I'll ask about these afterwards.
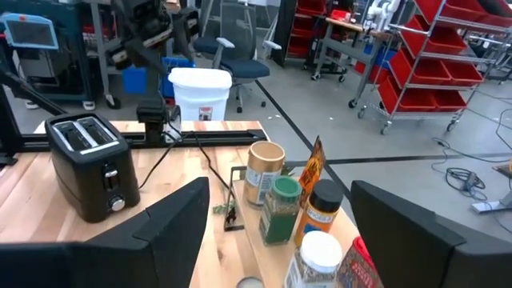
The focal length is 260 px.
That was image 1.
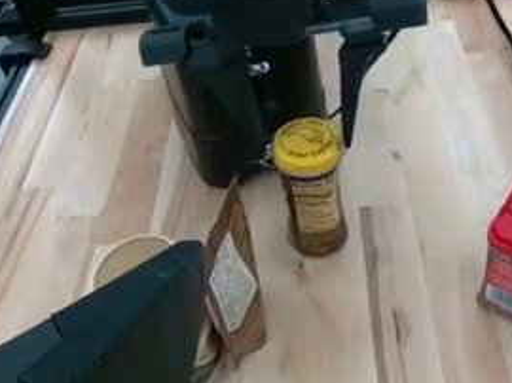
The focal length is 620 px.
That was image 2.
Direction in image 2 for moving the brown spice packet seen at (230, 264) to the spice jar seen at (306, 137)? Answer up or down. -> up
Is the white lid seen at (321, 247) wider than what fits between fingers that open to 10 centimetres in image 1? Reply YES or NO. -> NO
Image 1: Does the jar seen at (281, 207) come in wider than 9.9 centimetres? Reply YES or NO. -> NO
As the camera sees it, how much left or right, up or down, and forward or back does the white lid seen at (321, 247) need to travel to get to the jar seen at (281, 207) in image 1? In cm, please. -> left: 3.6, up: 2.6 and forward: 7.6
